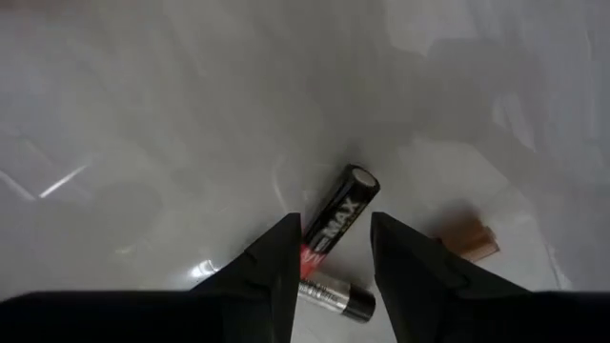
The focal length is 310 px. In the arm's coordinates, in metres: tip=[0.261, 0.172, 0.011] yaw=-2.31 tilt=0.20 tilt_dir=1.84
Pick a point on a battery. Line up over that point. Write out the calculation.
Battery: at (356, 187)
Going straight down, the gripper lands at: (336, 212)
Gap right in the image ~ 0.007 m
Gap up in the image ~ 0.012 m
Image right, in the arm's axes = (cos(yaw), sin(yaw)) = (cos(-2.31), sin(-2.31)) = (-0.674, -0.739)
Image up, in the arm's axes = (-sin(yaw), cos(yaw)) = (0.739, -0.674)
Move = gap right * image right + gap up * image up = 0.007 * (-0.674, -0.739) + 0.012 * (0.739, -0.674) = (0.004, -0.013) m
Target = tip + move = (0.261, 0.172) + (0.004, -0.013) = (0.265, 0.159) m
Distance to move = sqrt(0.004**2 + (-0.013)**2) = 0.014 m
Lined up before moving (within 0.02 m)? 0.014 < 0.02, so yes
